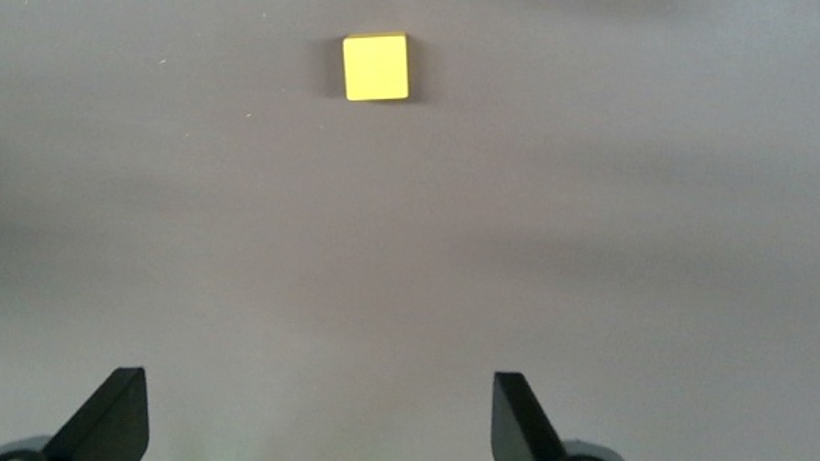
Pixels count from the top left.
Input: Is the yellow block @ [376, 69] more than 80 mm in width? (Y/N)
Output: N
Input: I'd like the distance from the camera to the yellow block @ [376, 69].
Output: 467 mm
